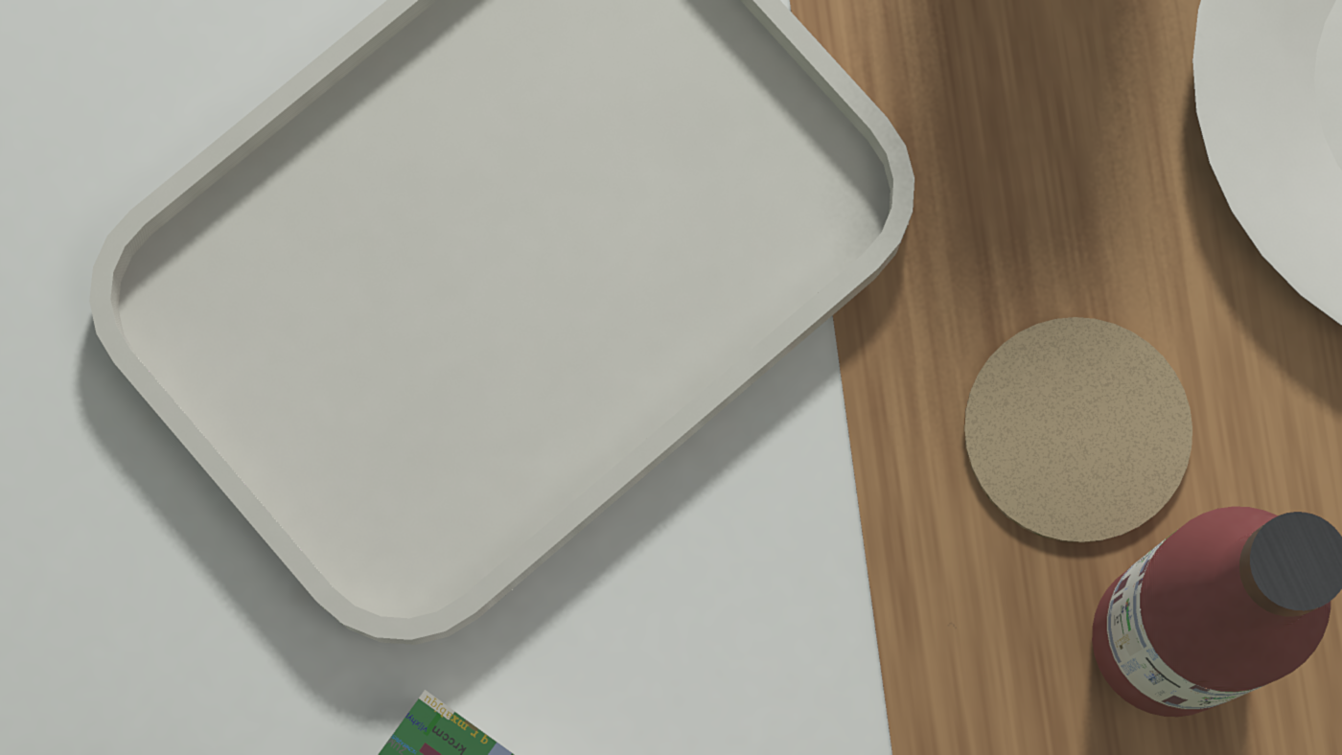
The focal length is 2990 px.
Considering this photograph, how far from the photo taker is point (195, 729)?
1.120 m

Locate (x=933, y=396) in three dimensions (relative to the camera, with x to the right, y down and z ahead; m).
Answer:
(0.100, 0.007, 1.143)

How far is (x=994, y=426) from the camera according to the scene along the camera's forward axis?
1.137 m

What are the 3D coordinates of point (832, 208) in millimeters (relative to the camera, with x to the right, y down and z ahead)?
(62, -65, 1153)

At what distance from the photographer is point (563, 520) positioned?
111.4 centimetres

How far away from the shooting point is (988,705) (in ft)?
3.678

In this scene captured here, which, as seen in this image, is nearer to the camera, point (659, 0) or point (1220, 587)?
point (1220, 587)

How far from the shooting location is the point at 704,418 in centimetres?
112.4

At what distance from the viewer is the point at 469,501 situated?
1.132m

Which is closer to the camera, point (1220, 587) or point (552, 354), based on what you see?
point (1220, 587)

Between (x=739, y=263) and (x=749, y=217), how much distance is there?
0.061 feet

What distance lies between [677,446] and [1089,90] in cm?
21.4

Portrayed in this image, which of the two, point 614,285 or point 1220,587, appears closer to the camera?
point 1220,587

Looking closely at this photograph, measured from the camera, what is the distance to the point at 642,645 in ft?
3.694

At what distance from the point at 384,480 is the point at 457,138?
137 mm

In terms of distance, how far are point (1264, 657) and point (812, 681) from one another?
21.1 cm

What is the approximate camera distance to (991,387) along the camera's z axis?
1.139 m
